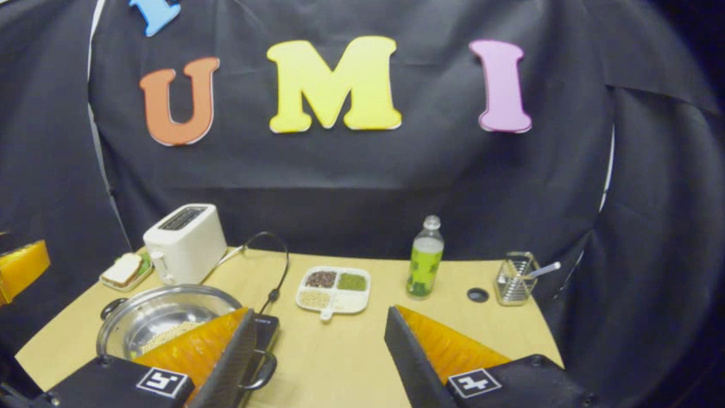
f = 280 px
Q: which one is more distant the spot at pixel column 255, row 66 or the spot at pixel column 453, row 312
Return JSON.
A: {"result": "spot at pixel column 255, row 66"}
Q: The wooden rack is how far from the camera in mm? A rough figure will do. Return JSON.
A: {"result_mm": null}
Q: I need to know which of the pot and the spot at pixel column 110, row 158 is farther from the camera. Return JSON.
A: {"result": "spot at pixel column 110, row 158"}
